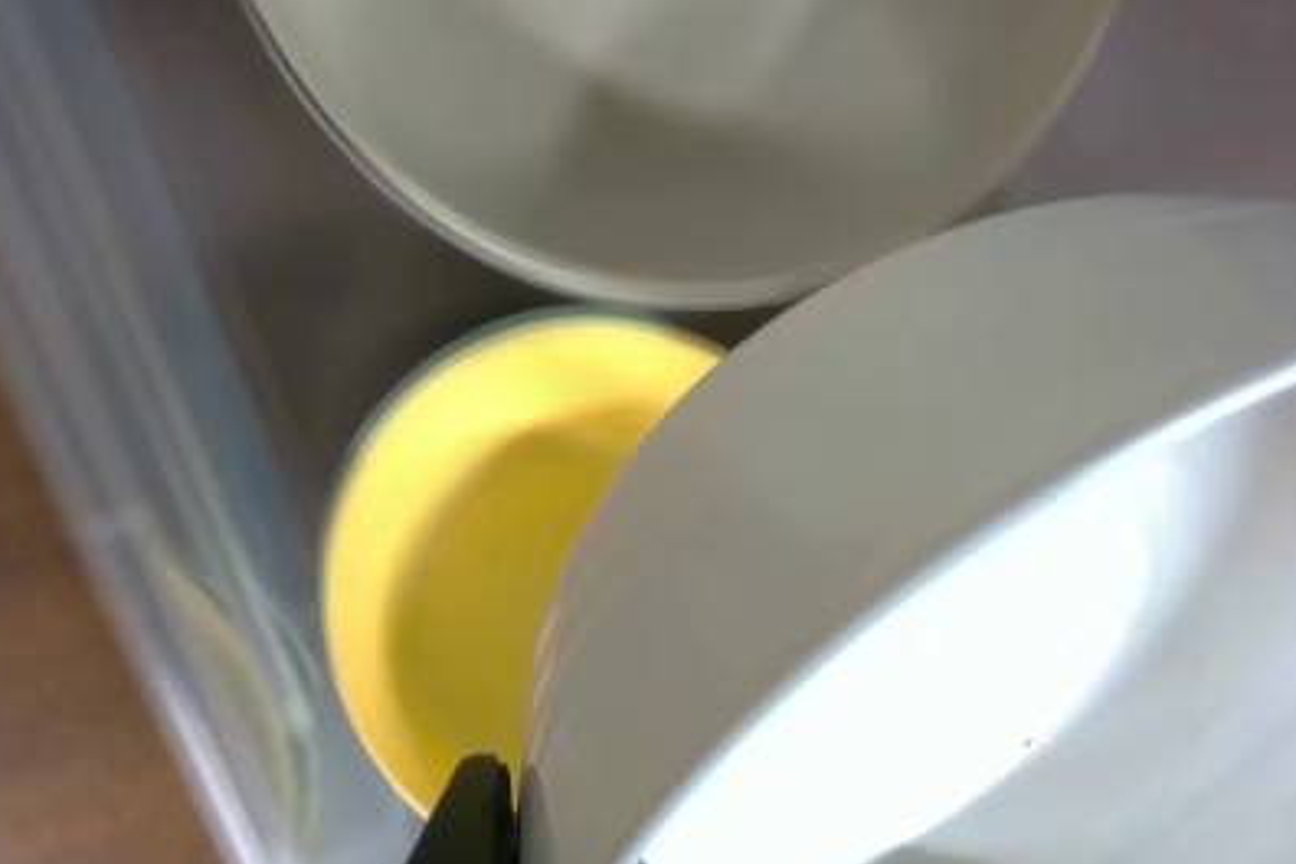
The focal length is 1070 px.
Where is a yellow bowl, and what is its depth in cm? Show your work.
Pixel: (492, 450)
Edge pixels: (367, 746), (579, 315)
Size in the image = √((579 − 367)² + (746 − 315)²) = 480 px
Physical size ≈ 10.4 cm
Distance = focal length × physical size ÷ size in the image = 1070 × 10.4 ÷ 480 = 23.2 cm
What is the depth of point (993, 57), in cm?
24.5
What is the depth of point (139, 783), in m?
0.285
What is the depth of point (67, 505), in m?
0.271
